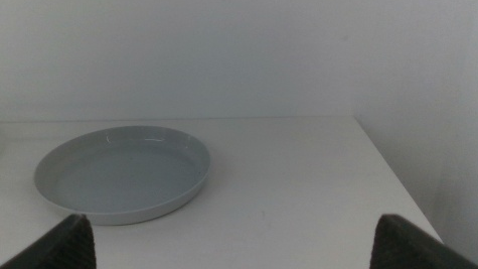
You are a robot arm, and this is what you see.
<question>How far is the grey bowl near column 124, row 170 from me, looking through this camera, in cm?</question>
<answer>51.9</answer>
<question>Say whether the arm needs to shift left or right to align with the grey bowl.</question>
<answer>left</answer>
